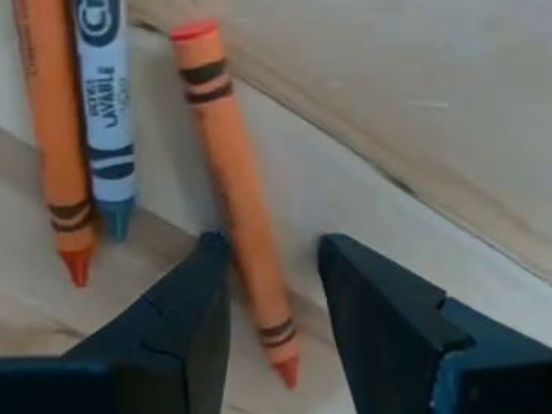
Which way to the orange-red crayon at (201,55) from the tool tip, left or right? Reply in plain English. Compared with the jaws, the orange-red crayon at (201,55) is off to the left.
